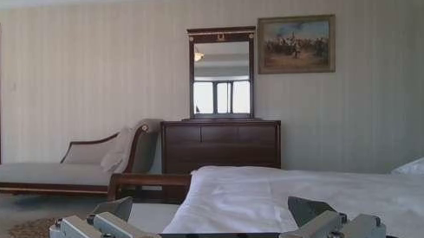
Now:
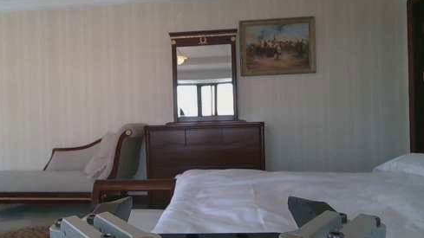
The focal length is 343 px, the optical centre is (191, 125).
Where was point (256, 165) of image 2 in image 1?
[272, 163]
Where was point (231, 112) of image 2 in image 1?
[248, 110]
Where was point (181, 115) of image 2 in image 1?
[197, 112]
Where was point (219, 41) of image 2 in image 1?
[237, 38]
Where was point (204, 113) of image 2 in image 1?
[219, 111]
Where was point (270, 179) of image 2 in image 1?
[286, 178]
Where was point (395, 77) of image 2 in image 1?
[418, 78]
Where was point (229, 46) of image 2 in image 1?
[247, 43]
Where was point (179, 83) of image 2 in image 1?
[195, 80]
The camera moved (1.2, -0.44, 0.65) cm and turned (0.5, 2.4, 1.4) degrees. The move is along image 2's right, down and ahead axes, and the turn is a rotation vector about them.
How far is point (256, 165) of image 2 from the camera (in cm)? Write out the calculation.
Match in image 1: (272, 163)
Lens distortion: small
With the camera's turn undone = (272, 163) rotated by (-0.5, -2.4, -1.4) degrees = (258, 164)
Disparity in x = 258 - 256 = 2 px, too small to triangulate
Depth ≈ 320.8 cm
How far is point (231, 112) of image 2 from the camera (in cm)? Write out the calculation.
Match in image 1: (248, 110)
Lens distortion: small
With the camera's turn undone = (248, 110) rotated by (-0.5, -2.4, -1.4) degrees = (233, 112)
Disparity in x = 233 - 231 = 2 px, too small to triangulate
Depth ≈ 367.0 cm
